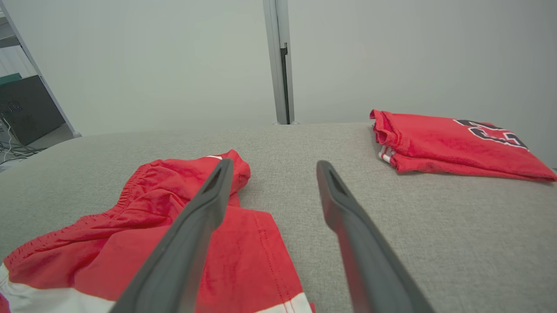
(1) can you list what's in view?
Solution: red clothing, gripper fingers, grey surface, pale wall panels
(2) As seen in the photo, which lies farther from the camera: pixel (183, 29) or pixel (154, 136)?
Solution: Pixel (183, 29).
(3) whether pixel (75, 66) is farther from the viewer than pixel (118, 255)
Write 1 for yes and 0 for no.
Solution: 1
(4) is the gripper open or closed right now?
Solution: it's open, with a gap between the two fingers.
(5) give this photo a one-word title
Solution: laundry
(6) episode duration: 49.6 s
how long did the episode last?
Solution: 49.6 seconds
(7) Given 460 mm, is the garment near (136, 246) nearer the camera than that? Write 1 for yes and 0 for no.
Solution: 1
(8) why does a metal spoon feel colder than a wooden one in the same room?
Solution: metal conducts heat away from your hand faster than wood does.
